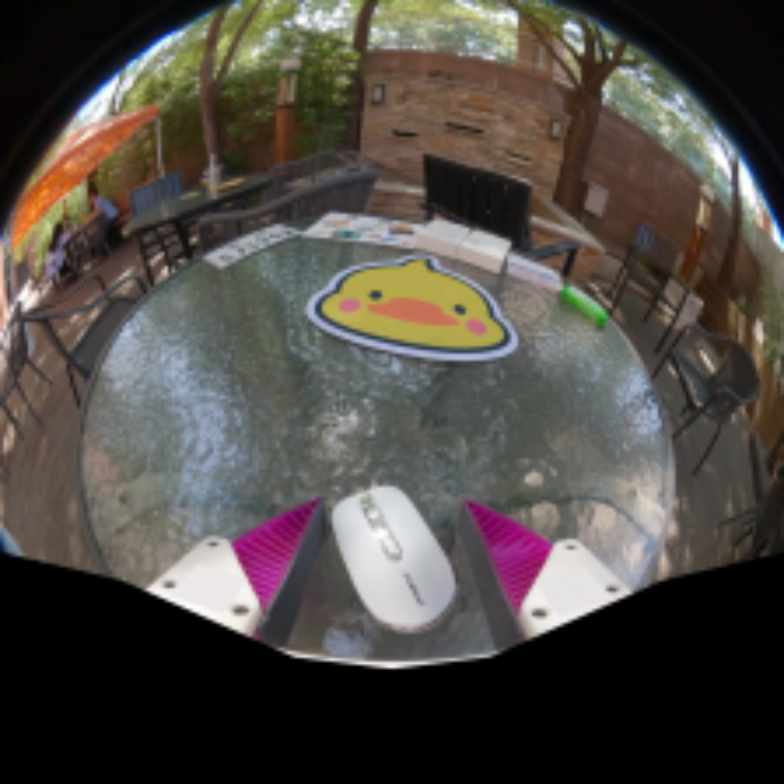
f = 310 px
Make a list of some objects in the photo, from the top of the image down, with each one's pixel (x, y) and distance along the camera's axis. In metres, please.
- black metal chair: [313, 169]; 1.800 m
- black metal chair: [351, 190]; 0.756 m
- black metal chair: [463, 194]; 0.885 m
- white box: [439, 236]; 0.468 m
- white box: [484, 250]; 0.453 m
- green marker: [568, 295]; 0.424 m
- yellow duck mouse pad: [411, 306]; 0.359 m
- white box: [572, 582]; 0.071 m
- white box: [211, 582]; 0.069 m

